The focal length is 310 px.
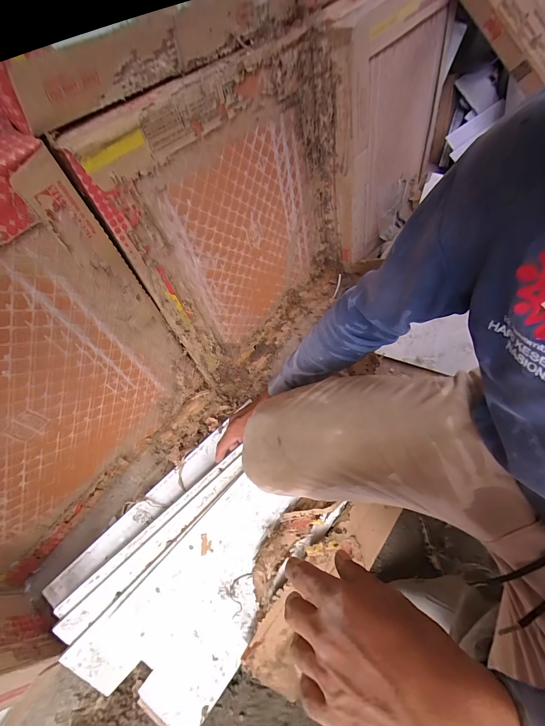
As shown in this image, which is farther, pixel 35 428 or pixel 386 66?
pixel 386 66

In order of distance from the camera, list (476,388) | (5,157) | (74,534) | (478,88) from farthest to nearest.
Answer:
(478,88) → (74,534) → (476,388) → (5,157)

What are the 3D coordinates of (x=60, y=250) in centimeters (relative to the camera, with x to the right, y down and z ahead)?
(-25.9, -13.7, 37.3)

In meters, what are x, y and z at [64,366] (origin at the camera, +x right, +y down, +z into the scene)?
(-0.301, 0.006, 0.444)

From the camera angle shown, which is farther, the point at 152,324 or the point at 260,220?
the point at 260,220

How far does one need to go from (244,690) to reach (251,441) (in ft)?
1.607

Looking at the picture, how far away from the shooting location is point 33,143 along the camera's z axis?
311 mm

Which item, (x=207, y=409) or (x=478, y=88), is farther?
(x=478, y=88)

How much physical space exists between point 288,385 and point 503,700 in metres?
0.410

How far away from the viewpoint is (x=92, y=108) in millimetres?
367

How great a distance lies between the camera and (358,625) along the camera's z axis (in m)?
0.206

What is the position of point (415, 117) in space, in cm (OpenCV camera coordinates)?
(37.4, -64.0, 79.9)

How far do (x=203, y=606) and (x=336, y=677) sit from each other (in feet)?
1.455

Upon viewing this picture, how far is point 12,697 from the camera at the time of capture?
0.444 m

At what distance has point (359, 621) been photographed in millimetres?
207

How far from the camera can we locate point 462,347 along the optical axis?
75.5 cm

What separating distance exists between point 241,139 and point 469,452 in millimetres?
601

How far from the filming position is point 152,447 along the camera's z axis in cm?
67.6

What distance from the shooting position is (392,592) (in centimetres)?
23.2

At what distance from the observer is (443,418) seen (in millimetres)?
381

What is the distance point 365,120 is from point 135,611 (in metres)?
1.025

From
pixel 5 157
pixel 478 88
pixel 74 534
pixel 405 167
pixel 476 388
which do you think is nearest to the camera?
pixel 5 157

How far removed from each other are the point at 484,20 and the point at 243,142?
64.5 centimetres
